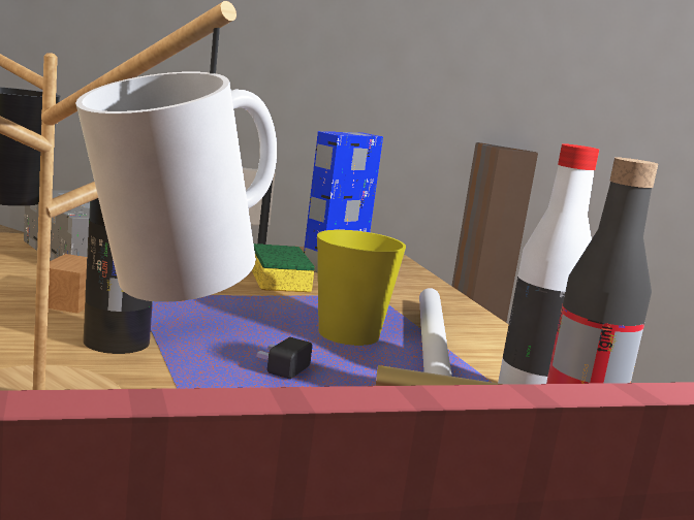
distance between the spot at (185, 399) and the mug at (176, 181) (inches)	6.1
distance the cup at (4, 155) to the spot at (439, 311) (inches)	18.9
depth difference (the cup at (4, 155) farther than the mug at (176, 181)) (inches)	8.2
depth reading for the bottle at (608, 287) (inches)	22.6
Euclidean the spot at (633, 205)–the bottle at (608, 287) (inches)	2.4
